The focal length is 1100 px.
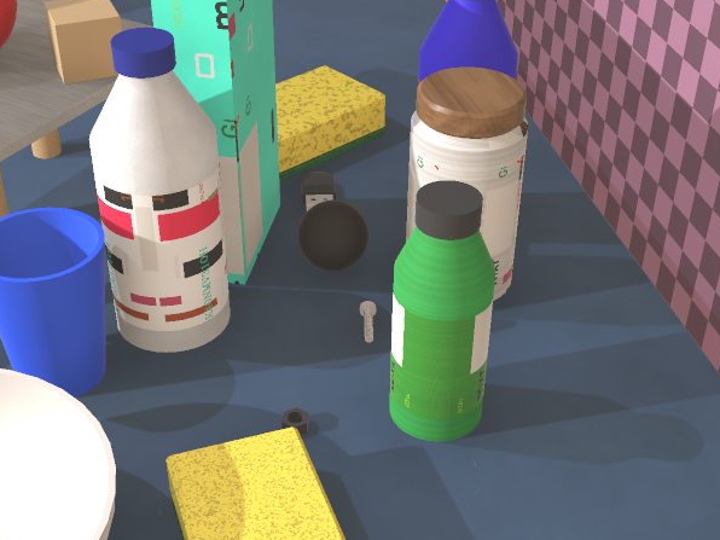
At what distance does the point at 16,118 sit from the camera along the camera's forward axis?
1.941ft

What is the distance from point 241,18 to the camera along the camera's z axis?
581 mm

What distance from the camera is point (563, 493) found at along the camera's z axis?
1.707 ft

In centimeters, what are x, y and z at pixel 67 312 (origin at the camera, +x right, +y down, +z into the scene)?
(-14.2, 2.1, 53.4)

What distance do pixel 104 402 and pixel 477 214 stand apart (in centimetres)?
22.2

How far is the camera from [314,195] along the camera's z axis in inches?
28.42

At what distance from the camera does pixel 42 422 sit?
0.510 meters

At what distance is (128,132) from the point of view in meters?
0.534

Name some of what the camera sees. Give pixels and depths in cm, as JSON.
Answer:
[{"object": "nut", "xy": [296, 417], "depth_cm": 55.7}, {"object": "sponge", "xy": [324, 118], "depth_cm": 75.6}, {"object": "plug", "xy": [317, 189], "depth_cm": 72.3}, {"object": "ball", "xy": [332, 236], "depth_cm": 63.8}]

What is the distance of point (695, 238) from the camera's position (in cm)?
105.5

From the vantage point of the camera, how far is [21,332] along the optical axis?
0.538 meters

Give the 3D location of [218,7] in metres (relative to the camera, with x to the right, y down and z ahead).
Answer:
(-0.071, -0.132, 0.554)
